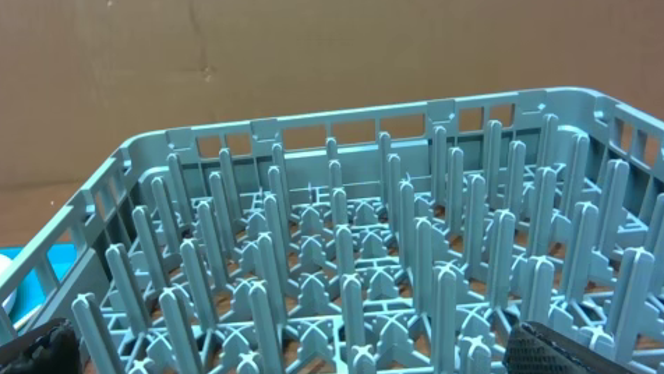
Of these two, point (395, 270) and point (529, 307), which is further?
point (395, 270)

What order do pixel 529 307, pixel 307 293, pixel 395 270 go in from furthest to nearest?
pixel 395 270
pixel 307 293
pixel 529 307

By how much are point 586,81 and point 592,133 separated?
18.0cm

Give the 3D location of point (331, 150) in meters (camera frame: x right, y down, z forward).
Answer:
(-0.002, -0.039, 0.480)

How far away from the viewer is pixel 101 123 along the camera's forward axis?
59.8cm

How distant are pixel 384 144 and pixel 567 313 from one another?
0.22 m

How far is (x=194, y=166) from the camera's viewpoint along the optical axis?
1.611ft

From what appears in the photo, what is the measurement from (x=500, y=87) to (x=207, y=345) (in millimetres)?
487

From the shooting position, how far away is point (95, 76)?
56.9 cm

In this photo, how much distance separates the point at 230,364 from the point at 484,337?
0.552ft

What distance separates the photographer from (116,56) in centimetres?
55.9

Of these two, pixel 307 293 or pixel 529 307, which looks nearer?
pixel 529 307

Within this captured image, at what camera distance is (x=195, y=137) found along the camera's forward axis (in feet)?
1.58

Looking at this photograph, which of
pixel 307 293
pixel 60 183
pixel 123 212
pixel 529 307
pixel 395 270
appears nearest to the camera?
pixel 529 307

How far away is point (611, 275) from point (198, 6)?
0.51 m

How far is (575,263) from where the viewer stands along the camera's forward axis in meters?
0.33

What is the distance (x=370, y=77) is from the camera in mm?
591

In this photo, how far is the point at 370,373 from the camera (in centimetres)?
21.3

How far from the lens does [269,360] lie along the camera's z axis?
0.899 ft

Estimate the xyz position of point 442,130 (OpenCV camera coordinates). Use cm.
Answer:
(11.3, -5.9, 47.8)

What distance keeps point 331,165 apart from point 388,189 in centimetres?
6.3

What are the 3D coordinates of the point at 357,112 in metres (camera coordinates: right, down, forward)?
(0.026, -0.077, 0.471)

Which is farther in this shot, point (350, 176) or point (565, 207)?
point (350, 176)
